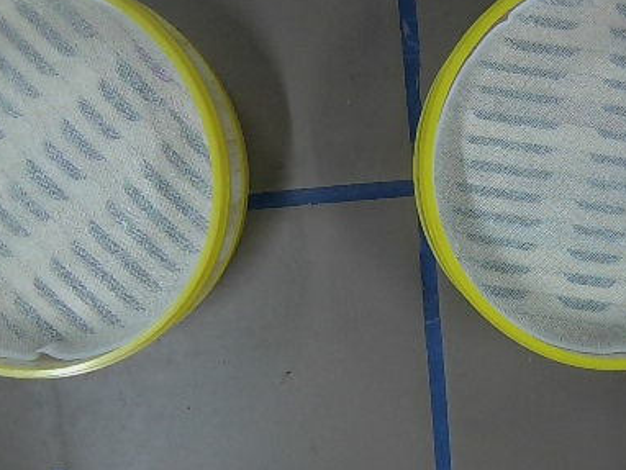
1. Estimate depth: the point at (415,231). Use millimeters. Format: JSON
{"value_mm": 465}
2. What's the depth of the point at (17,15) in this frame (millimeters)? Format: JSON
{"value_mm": 443}
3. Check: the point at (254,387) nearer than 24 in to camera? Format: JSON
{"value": true}
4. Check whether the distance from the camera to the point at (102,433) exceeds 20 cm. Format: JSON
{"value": true}
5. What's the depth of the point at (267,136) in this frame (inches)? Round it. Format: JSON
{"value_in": 18}
